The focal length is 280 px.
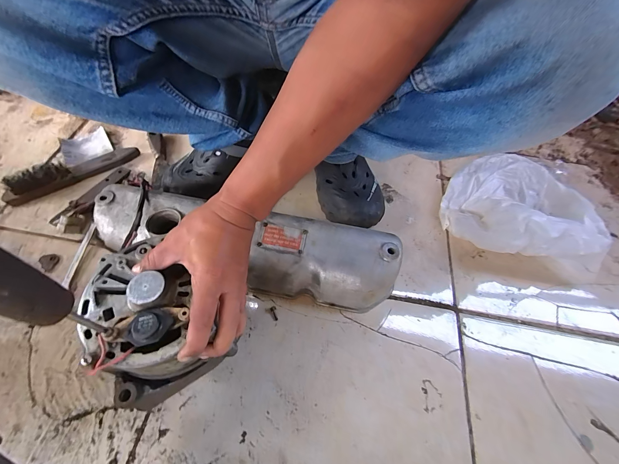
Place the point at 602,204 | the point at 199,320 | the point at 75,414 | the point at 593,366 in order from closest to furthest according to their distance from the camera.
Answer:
the point at 199,320
the point at 75,414
the point at 593,366
the point at 602,204

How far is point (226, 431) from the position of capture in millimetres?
345

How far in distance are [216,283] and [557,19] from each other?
301mm

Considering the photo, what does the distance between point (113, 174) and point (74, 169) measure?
0.074 meters

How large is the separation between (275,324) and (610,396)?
47.3 cm

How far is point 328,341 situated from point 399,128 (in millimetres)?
299

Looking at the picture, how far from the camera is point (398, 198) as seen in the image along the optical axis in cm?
56.4

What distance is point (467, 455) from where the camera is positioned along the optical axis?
34.3 centimetres

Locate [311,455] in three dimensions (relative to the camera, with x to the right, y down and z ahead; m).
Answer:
(0.002, 0.267, 0.333)

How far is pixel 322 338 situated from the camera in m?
0.409

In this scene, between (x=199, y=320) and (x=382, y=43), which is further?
(x=199, y=320)

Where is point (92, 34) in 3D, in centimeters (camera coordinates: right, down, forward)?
(-19.8, -18.1, 25.6)

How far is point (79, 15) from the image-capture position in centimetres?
23.8

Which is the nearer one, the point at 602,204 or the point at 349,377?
the point at 349,377

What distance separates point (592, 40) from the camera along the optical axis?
0.527ft

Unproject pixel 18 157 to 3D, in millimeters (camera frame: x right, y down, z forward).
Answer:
(-608, -156, 583)

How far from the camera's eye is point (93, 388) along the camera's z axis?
36.4 cm

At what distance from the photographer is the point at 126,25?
25.8 cm

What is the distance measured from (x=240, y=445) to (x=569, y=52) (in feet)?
1.535

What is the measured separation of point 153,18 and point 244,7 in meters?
0.110

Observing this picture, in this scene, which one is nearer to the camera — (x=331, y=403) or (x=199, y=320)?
(x=199, y=320)

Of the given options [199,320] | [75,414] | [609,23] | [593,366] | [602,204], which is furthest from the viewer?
[602,204]

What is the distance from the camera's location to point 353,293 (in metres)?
0.397
